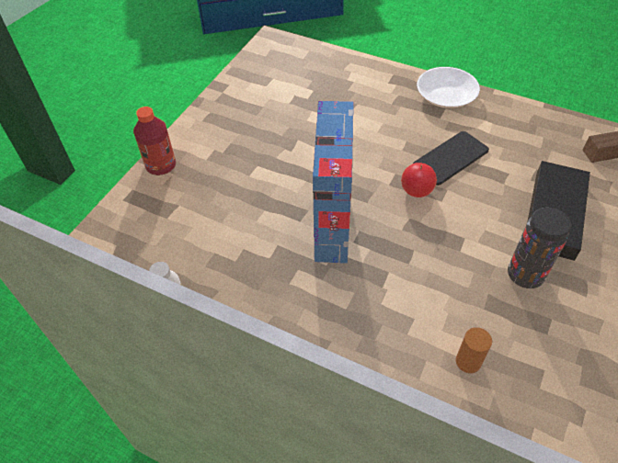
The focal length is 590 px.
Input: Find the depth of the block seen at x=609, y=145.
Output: 1.15 metres
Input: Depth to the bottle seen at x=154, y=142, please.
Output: 1.12 metres
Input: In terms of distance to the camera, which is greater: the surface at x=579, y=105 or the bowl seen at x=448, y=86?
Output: the surface at x=579, y=105
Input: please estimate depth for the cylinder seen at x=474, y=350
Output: 0.86 metres
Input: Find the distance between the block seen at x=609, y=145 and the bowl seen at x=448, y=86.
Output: 0.36 metres
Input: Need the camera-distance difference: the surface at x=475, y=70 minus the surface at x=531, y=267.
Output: 1.79 metres
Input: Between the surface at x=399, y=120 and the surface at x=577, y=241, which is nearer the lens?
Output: the surface at x=577, y=241
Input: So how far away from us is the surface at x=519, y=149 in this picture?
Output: 1.21 metres
